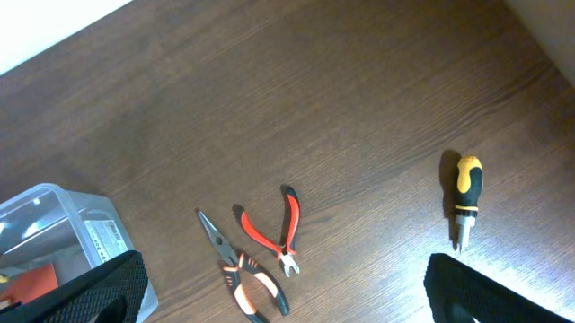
Prompt: If you stood in front of the camera facing into its lens, which hand would be on the side of the sticker at (109, 242): right or left?
Response: Right.

Prompt: After a horizontal flip of this frame, like a selfie preview, where would the sticker at (109, 242) appear: left or right?
Response: Right.

